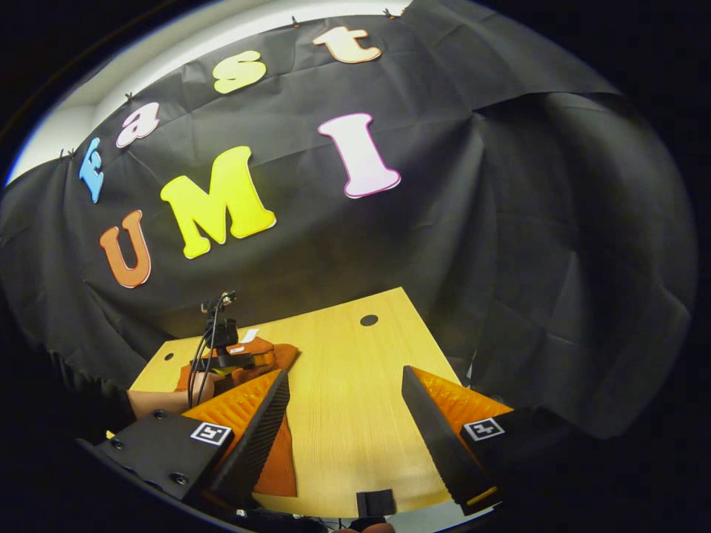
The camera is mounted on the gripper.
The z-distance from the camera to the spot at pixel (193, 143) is 56.6 centimetres.
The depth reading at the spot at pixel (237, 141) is 59.1 centimetres.
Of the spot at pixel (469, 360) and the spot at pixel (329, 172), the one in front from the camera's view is the spot at pixel (329, 172).
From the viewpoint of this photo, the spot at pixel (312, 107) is 58.8 centimetres away.
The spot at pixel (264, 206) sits 65.9 centimetres from the camera.
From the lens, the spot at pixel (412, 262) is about 78.6 centimetres away.
